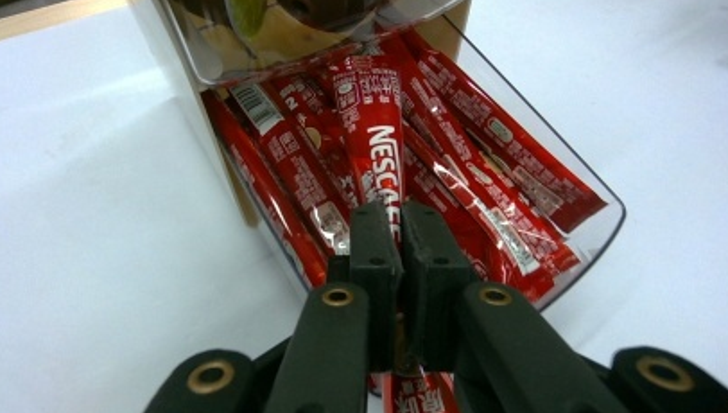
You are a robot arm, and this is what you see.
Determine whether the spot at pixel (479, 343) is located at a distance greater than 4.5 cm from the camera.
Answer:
yes
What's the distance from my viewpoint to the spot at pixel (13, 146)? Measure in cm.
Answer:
It's 25.3 cm away.
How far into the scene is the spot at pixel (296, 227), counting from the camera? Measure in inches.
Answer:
The spot at pixel (296, 227) sits about 5.5 in away.
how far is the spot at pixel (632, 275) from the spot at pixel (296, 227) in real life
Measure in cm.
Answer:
roughly 17.6 cm
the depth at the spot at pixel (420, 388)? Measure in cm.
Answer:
8.9 cm.
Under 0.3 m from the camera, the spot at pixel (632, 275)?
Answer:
yes
